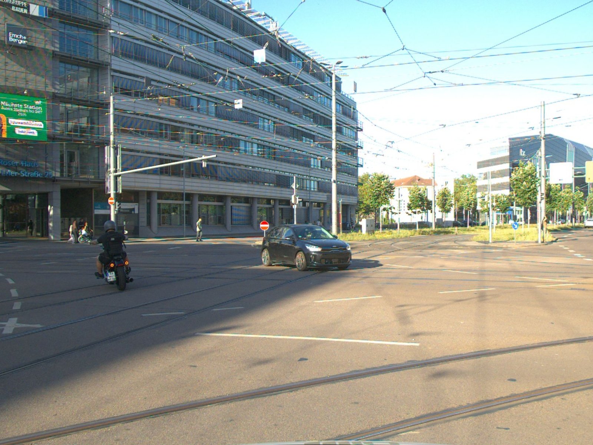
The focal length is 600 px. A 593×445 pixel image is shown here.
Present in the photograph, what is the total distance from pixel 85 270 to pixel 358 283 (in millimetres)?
10639

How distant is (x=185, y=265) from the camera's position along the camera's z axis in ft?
73.1

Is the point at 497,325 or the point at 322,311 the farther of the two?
the point at 322,311

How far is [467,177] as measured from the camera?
2334 inches

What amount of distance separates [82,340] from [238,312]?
9.34 ft

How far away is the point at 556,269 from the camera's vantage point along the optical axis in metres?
18.2

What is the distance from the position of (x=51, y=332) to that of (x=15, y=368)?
84.6 inches

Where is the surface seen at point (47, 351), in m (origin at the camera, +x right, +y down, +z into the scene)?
(-3.03, 1.50, 7.42)

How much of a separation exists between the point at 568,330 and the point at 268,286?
7730mm

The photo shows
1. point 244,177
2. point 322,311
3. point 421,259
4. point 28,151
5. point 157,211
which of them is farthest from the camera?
point 244,177

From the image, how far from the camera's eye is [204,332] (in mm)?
8471

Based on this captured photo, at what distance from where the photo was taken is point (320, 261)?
19059 mm

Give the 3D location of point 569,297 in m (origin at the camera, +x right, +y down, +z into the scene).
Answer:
(5.29, 1.40, 11.41)

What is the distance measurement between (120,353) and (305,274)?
421 inches

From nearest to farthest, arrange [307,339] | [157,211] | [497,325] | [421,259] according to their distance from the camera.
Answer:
[307,339], [497,325], [421,259], [157,211]

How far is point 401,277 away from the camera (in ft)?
52.6

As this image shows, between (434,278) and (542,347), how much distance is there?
8.71 m

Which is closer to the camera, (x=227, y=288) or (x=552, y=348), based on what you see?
(x=552, y=348)

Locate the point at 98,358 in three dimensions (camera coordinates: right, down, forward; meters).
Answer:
(-2.27, 1.49, 6.98)

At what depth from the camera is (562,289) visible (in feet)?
42.3

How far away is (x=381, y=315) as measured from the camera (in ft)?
32.0

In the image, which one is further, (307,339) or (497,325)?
(497,325)

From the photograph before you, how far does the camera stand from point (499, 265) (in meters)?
19.6
